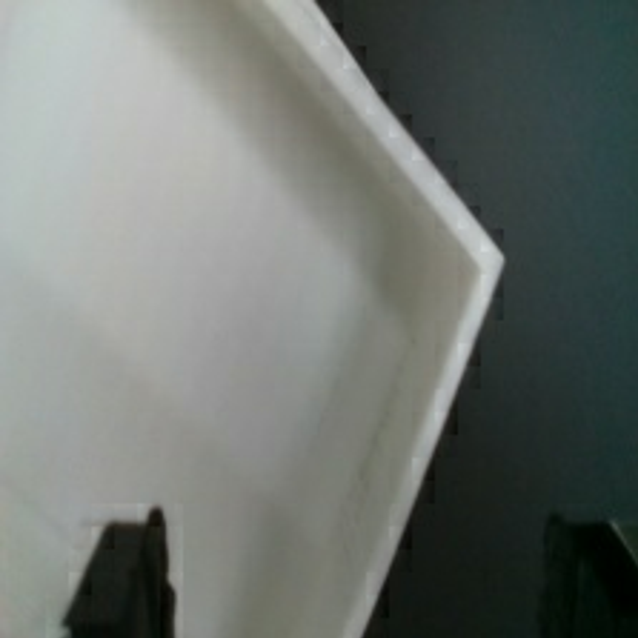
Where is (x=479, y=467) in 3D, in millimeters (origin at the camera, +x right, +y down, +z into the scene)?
(82, 43, 231)

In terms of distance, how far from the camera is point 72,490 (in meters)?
0.204

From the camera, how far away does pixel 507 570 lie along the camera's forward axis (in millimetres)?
238

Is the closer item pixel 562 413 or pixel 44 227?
pixel 44 227

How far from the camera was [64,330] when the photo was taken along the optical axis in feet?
0.651

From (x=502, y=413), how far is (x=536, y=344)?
2.6cm

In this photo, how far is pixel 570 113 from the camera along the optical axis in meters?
0.222

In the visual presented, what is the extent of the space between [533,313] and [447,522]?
7.4 centimetres

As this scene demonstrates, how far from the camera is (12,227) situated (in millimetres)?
193

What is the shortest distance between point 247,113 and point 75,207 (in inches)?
3.00

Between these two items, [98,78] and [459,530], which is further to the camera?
[459,530]

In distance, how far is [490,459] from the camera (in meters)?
0.231

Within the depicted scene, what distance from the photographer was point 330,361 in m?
0.213

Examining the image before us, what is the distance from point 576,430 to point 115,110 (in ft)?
0.788

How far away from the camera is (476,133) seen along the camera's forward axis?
215 millimetres

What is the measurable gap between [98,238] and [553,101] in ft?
0.705

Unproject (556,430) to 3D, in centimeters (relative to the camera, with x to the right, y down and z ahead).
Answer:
(12.4, 3.3, 23.5)

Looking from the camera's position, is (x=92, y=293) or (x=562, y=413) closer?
(x=92, y=293)

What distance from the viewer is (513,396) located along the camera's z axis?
230 millimetres

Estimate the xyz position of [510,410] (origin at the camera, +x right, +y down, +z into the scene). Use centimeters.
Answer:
(9.8, 2.6, 23.1)

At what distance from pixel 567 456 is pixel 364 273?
0.407 feet
